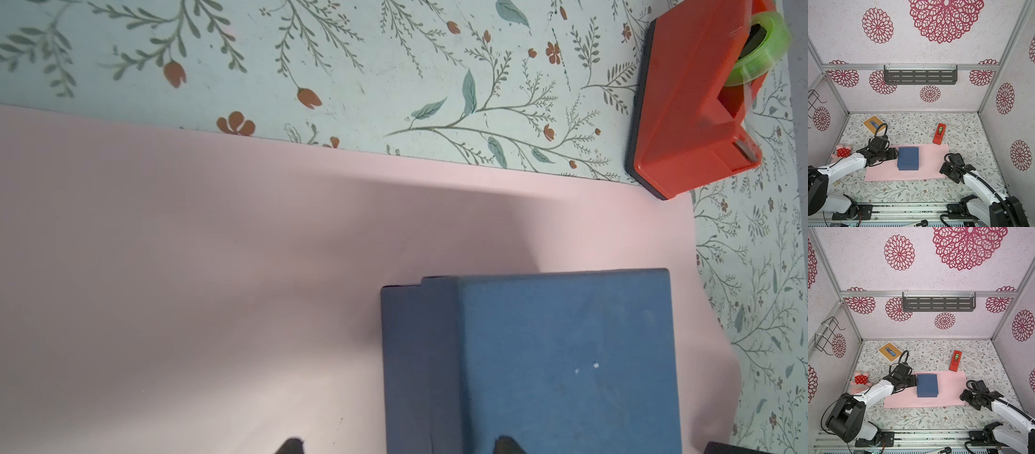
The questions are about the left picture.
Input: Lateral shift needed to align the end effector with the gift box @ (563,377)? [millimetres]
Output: Right 63 mm.
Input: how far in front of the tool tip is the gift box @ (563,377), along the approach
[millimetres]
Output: 33 mm.
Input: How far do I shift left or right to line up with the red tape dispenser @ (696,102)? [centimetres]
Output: Right 22.0 cm.
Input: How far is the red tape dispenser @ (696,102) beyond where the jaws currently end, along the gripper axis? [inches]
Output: 8.1 in.
